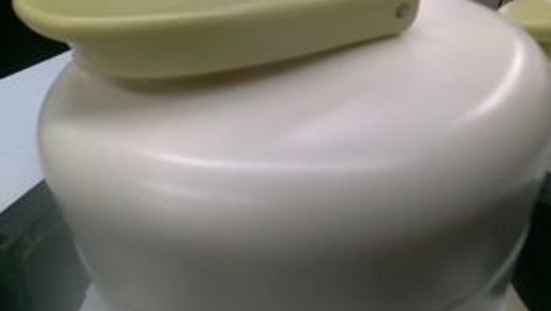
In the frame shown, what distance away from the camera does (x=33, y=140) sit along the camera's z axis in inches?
10.41

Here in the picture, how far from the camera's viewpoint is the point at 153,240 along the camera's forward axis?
0.116 ft

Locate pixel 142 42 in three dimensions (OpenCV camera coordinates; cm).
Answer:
(-1.3, -1.1, 3.9)

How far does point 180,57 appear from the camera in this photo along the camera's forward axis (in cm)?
4.0

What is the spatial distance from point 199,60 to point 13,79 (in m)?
0.40

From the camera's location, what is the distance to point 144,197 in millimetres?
35

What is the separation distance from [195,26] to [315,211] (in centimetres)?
2.1

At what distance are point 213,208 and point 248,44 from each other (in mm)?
17

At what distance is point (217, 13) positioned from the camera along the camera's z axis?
38 millimetres

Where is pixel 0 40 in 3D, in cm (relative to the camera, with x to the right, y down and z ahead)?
(-45.9, -19.1, 63.2)

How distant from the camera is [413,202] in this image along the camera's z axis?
3.4 cm

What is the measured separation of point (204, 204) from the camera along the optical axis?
34 millimetres

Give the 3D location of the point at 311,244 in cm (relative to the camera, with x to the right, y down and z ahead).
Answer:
(0.3, 0.7, 3.3)

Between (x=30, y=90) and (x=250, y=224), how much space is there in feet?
1.23

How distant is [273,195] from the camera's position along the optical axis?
0.03 m

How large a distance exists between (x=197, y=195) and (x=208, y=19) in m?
0.02

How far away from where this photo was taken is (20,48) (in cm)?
65.8
